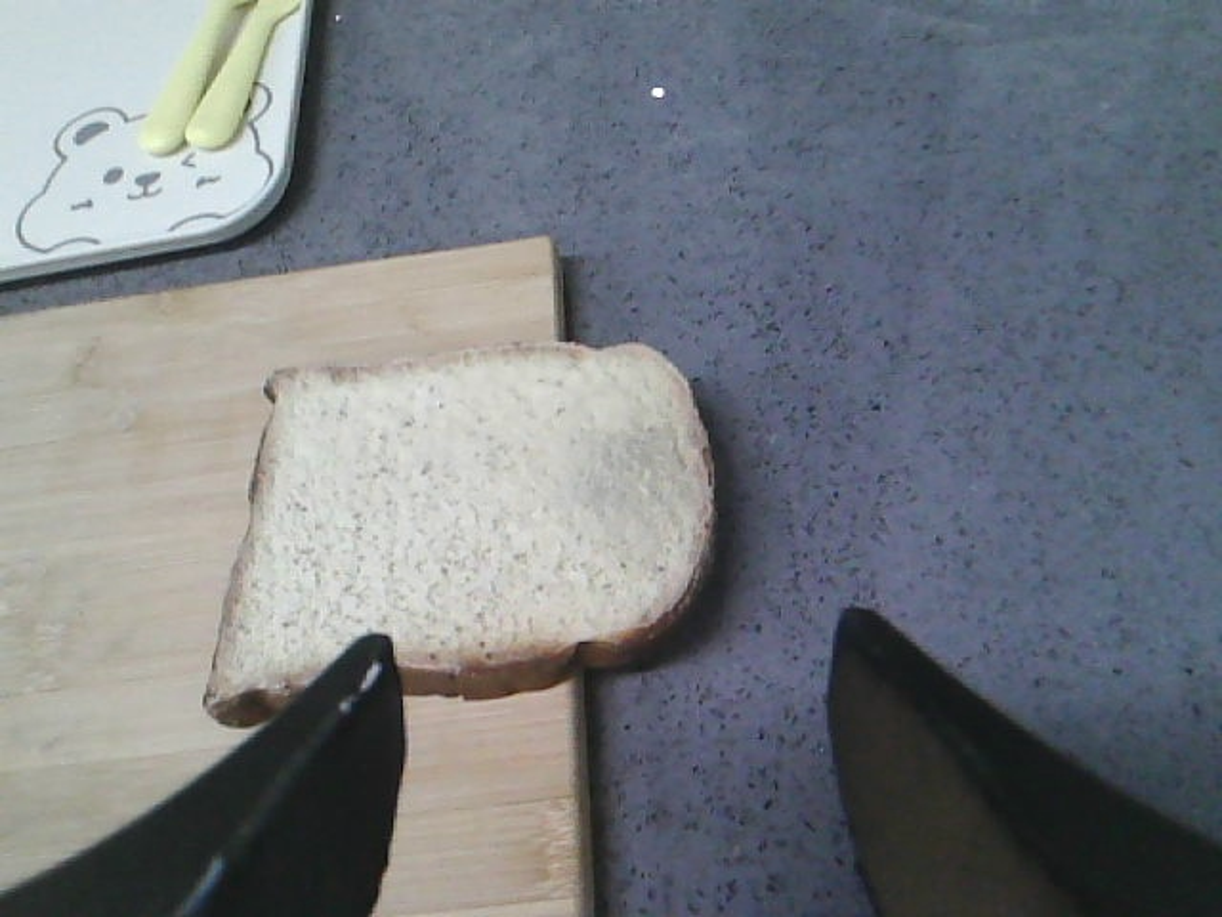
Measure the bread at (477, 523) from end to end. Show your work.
Physical size: about 13.6 cm
Endpoints: (242, 549), (711, 499)
Size in pixels = sqrt((711 - 242)^2 + (549 - 499)^2) = 472 px
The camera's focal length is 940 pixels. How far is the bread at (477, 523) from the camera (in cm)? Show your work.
Depth = focal length * physical size / size in pixels = 940 * 13.6 / 472 = 27.1 cm
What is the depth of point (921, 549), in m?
0.279
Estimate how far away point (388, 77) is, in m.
0.448
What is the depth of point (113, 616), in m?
0.287
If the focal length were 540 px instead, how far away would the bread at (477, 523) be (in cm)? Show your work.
Depth = focal length * physical size / size in pixels = 540 * 13.6 / 472 = 15.6 cm
